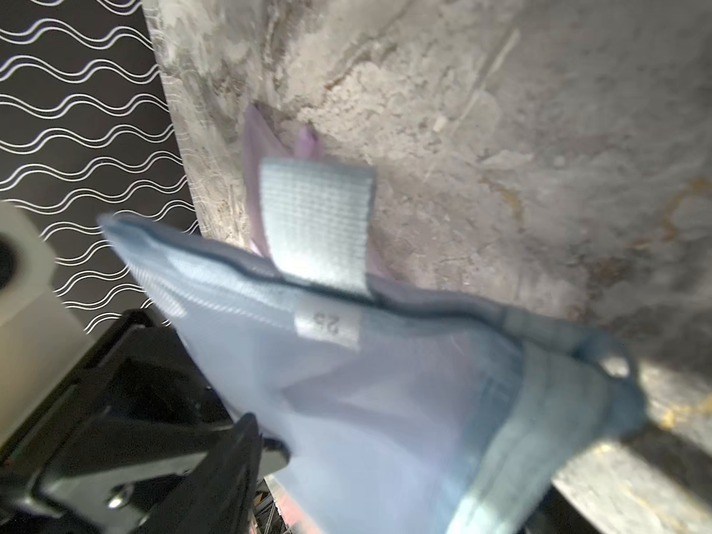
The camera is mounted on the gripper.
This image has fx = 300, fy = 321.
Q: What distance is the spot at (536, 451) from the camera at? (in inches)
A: Approximately 2 inches.
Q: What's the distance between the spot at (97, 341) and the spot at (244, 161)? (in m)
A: approx 0.16 meters
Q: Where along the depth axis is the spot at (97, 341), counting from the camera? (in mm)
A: Somewhere near 158 millimeters.
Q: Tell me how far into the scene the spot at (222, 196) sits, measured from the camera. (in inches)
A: 14 inches from the camera.
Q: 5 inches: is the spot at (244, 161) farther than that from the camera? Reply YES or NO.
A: YES
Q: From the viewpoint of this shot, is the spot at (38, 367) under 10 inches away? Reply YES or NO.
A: YES
